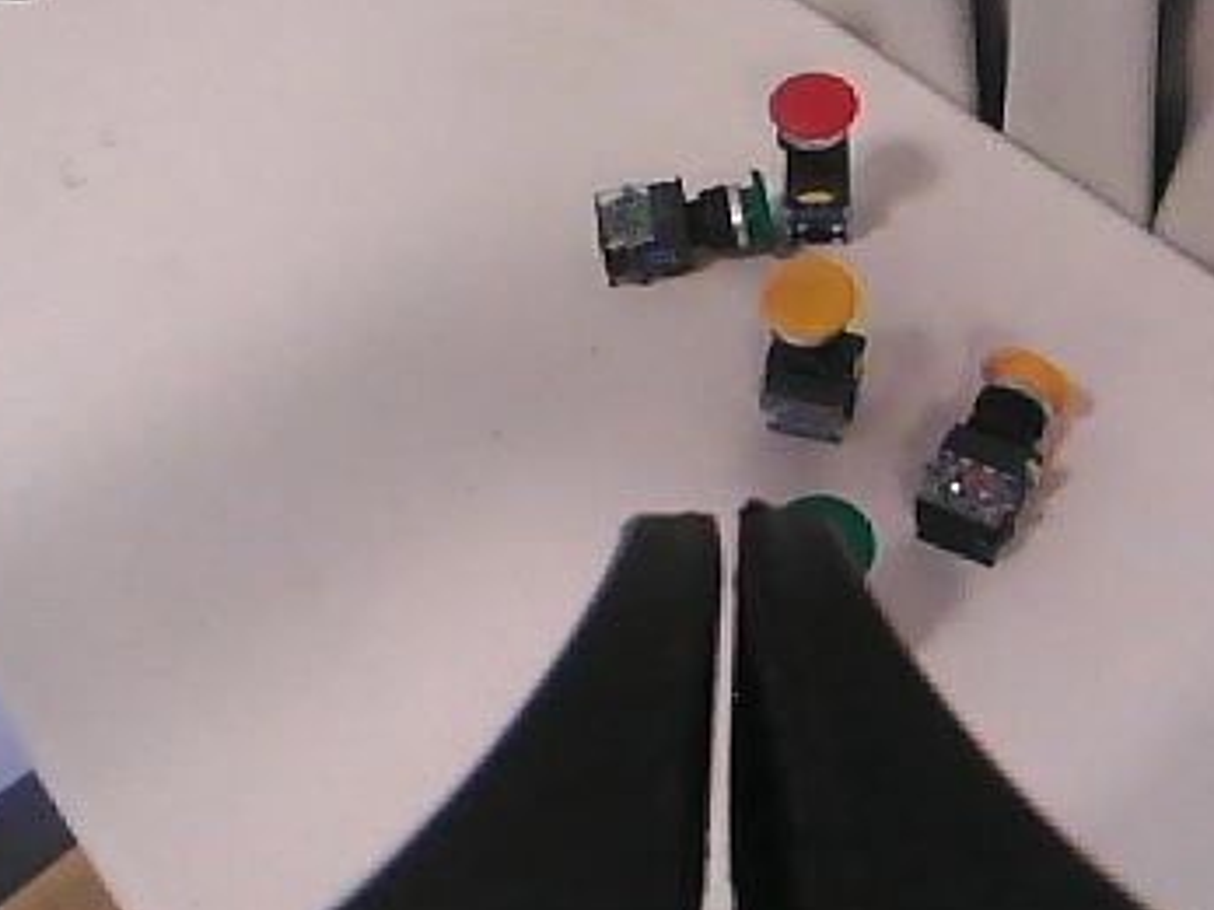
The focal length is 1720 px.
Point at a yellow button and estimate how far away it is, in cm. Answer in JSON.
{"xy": [813, 295], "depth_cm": 66.7}
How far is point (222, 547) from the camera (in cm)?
70.4
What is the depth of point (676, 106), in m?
0.851
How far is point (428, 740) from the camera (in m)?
0.642
